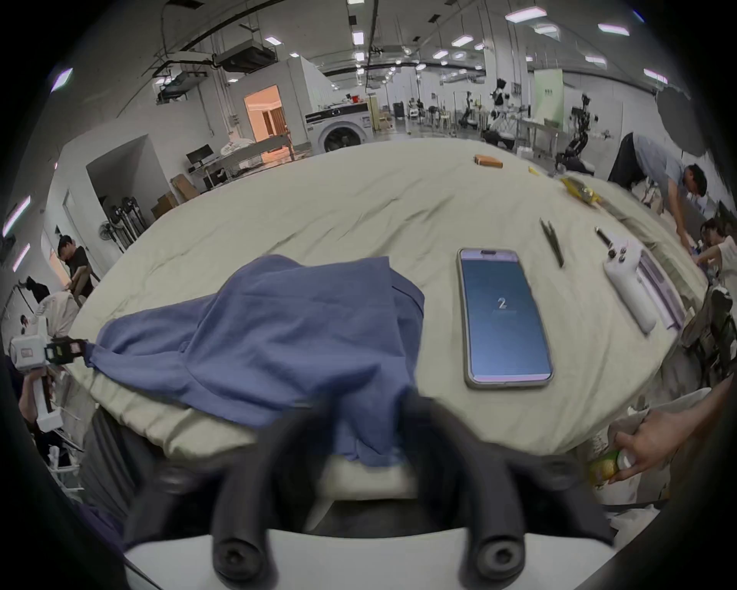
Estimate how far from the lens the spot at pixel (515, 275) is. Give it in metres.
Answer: about 0.192 m
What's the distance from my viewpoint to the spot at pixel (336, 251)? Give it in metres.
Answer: about 0.277 m
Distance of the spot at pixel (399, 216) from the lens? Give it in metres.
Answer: about 0.315 m
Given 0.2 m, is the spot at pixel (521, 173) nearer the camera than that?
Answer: no
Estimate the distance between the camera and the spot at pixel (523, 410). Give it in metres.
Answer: about 0.116 m
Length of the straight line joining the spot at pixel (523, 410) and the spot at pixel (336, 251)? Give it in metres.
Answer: about 0.262 m
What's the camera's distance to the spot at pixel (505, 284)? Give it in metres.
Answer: about 0.188 m
